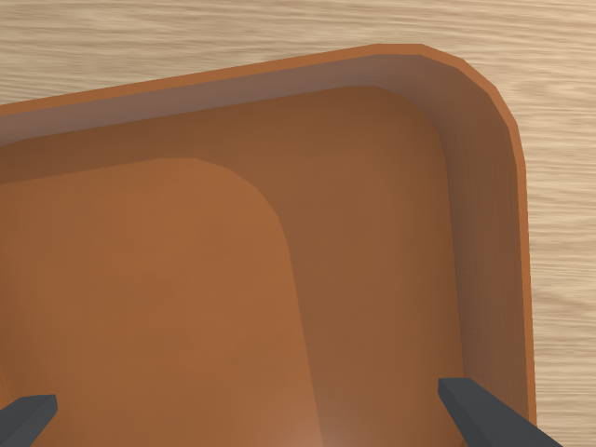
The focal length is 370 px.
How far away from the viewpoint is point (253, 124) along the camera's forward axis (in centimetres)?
18.6

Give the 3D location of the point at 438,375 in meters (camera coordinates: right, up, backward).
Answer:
(0.083, -0.090, -0.216)

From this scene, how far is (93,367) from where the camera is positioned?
20.6 centimetres

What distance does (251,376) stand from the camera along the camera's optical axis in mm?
211

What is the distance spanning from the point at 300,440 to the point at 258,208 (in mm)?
143

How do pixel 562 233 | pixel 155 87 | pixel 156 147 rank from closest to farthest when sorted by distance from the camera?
pixel 155 87, pixel 156 147, pixel 562 233

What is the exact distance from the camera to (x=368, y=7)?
0.592ft

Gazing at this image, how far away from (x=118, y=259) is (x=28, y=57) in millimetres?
108

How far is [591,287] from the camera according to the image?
213 mm

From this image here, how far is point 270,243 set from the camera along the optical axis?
0.647ft

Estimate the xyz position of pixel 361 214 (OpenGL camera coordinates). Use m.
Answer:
(0.034, 0.005, -0.196)

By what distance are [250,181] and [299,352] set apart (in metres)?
0.10

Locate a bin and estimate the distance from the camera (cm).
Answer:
(266, 254), 19.8 cm

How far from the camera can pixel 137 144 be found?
0.18 metres

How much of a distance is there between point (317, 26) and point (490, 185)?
0.11 meters

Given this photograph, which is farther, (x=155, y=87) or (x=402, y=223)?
(x=402, y=223)

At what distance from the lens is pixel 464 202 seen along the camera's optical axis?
0.18m

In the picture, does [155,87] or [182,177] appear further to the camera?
[182,177]
